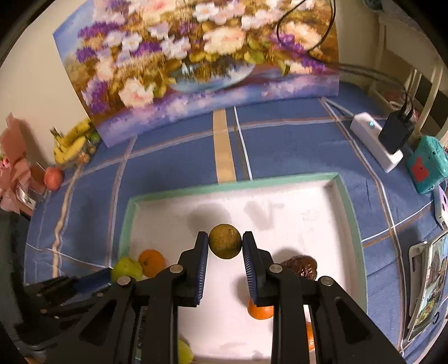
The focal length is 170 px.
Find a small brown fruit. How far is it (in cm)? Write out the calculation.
Location: (225, 241)
Edge pixels: (225, 223), (225, 259)
Size in pixels = 259 - 223 = 36 px
Actual size: about 2.8 cm
Distance from the camera = focal length * actual size / size in pixels = 170 * 2.8 / 36 = 13.2 cm
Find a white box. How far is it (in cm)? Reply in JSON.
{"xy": [346, 196], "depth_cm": 16.4}
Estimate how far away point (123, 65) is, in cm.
22.2
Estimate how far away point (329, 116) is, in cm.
26.0
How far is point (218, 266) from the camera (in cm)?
18.4
